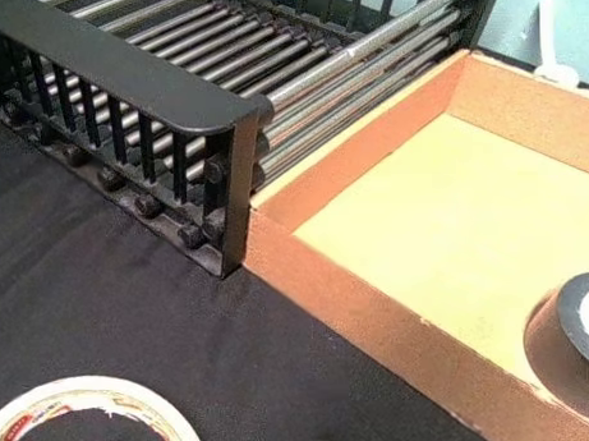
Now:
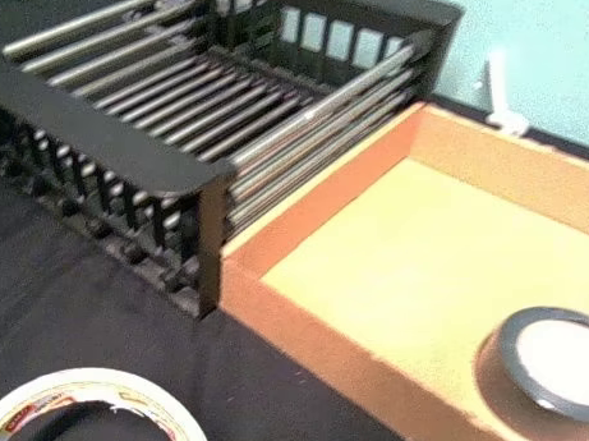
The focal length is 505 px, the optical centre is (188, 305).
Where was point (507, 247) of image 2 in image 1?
[557, 209]
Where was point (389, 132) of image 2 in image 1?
[431, 79]
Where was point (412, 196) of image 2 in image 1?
[451, 153]
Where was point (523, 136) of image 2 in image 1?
[577, 87]
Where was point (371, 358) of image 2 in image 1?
[417, 322]
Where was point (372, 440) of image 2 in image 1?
[412, 412]
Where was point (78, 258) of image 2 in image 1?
[89, 211]
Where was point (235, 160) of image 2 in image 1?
[271, 97]
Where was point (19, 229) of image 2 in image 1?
[25, 179]
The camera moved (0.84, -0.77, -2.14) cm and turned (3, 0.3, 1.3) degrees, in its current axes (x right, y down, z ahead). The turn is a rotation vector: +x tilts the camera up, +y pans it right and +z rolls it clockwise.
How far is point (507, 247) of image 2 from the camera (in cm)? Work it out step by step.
Same point in image 1: (557, 209)
Lens distortion: small
Corrected for the turn = (557, 209) rotated by (-3, -0.3, -1.3) degrees = (548, 228)
Parallax in x = 548 - 507 = 41 px
Pixels from centre = 548 - 188 = 360 px
Depth = (focal length * move right - pixels from centre * move ahead) / parallax = (505 * 0.84 - 360 * (-2.14)) / 41 = (424.2 - (-770.4)) / 41 = 1194.6 / 41 = 29.1 cm
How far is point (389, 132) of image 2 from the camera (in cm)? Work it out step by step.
Same point in image 1: (431, 79)
Lens distortion: small
Corrected for the turn = (431, 79) rotated by (-3, -0.3, -1.3) degrees = (418, 105)
Parallax in x = 418 - 389 = 29 px
Pixels from centre = 418 - 188 = 230 px
Depth = (focal length * move right - pixels from centre * move ahead) / parallax = (505 * 0.84 - 230 * (-2.14)) / 29 = (424.2 - (-492.2)) / 29 = 916.4 / 29 = 31.6 cm
